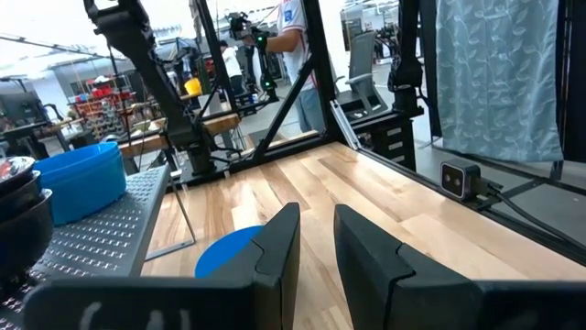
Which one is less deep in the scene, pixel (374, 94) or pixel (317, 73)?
pixel (317, 73)
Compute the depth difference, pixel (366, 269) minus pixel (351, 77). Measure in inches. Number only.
-120.2
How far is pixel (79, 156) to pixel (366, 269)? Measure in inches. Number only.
17.2
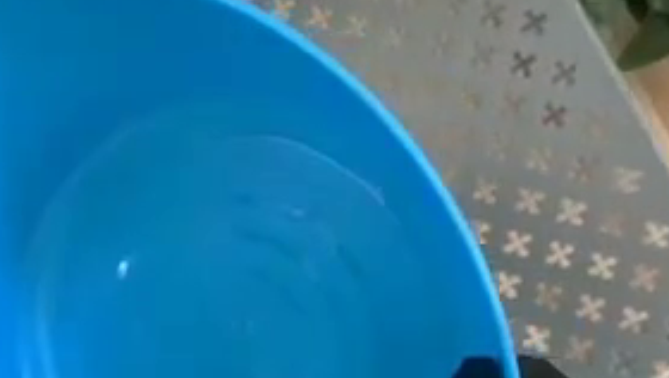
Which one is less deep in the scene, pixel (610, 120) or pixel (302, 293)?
pixel (302, 293)
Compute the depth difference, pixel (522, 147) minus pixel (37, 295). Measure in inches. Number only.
1.6
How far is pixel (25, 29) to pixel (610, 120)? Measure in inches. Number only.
5.3
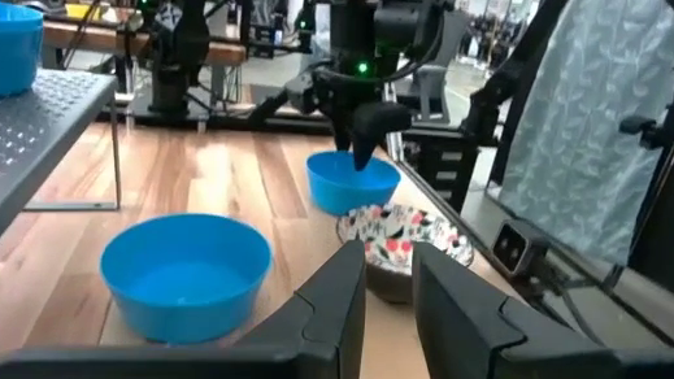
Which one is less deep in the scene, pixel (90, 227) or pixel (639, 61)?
pixel (90, 227)
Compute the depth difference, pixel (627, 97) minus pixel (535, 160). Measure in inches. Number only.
-24.9
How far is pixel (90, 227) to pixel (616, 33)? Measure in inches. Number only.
103.5
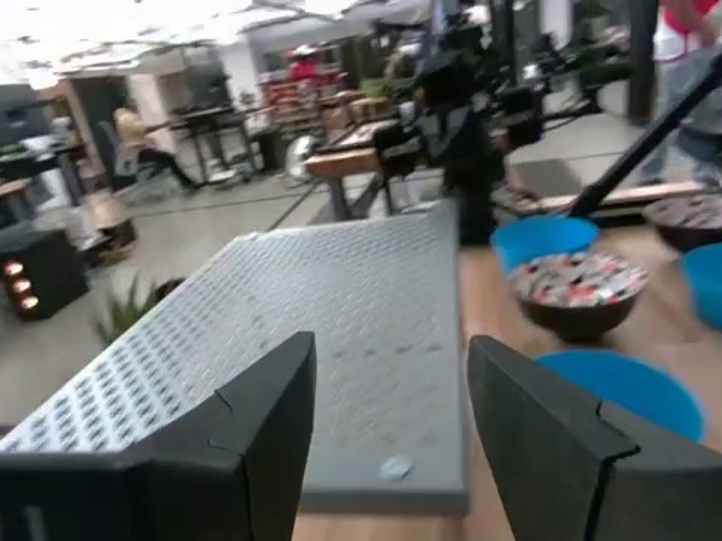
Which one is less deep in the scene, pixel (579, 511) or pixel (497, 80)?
pixel (579, 511)
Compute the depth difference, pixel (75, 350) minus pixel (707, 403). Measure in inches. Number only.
86.4
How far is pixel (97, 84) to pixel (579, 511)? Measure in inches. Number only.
210.4
